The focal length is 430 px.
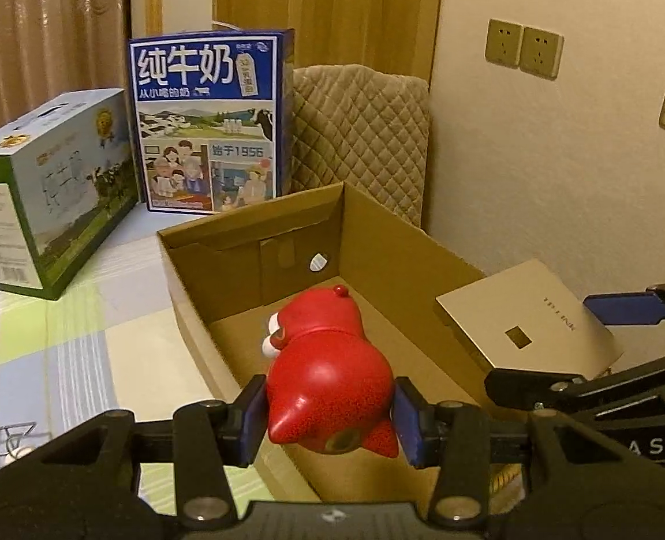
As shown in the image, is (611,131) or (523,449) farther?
(611,131)

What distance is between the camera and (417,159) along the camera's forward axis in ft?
2.893

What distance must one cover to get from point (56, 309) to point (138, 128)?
288 mm

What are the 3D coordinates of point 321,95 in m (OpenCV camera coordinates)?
(-0.020, -0.305, 0.711)

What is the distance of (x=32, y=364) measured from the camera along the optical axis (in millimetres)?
384

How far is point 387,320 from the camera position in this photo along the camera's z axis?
18.90 inches

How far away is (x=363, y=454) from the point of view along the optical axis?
1.123ft

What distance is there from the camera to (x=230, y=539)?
52mm

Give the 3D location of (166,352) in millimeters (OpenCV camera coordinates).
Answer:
(-174, 85, 423)

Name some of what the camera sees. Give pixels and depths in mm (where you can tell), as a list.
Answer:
- cardboard box [194, 295]
- red figurine [327, 370]: 132 mm

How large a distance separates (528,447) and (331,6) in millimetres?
781

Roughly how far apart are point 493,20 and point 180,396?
0.841 meters

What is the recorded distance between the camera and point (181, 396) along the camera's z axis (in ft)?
1.248

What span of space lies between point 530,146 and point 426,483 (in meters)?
0.677

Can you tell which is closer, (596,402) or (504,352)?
(596,402)

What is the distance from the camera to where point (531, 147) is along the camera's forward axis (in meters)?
0.752

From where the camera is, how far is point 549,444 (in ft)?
0.249

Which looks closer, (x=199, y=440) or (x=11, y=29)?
(x=199, y=440)
